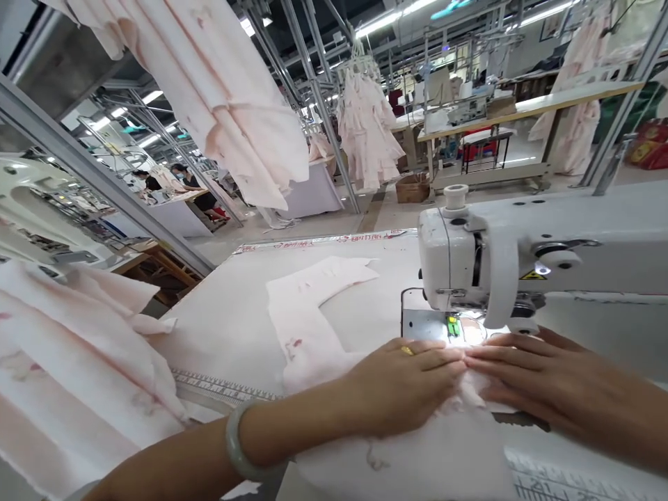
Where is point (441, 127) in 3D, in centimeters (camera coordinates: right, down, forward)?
(79.8, -121.9, 168.5)

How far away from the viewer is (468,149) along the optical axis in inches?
106.35

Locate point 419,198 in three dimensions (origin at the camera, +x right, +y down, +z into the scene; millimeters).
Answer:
(893, -730, 2378)

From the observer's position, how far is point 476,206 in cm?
18.8

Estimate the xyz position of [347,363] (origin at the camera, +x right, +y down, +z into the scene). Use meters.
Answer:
(0.016, 0.189, 0.280)

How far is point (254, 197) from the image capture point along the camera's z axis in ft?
2.010

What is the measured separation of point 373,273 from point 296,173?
362mm

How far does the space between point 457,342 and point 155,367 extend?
398 mm

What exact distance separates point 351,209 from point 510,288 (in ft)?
8.386

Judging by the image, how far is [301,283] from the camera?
17.82 inches

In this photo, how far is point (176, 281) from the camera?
5.563 feet

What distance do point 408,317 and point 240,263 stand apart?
49.7 cm

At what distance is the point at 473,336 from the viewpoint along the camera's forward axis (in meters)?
0.291

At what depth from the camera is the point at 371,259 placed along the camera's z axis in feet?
1.569

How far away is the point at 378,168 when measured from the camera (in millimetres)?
2124

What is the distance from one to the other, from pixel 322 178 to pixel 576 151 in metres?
2.242

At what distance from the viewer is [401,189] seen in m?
2.234
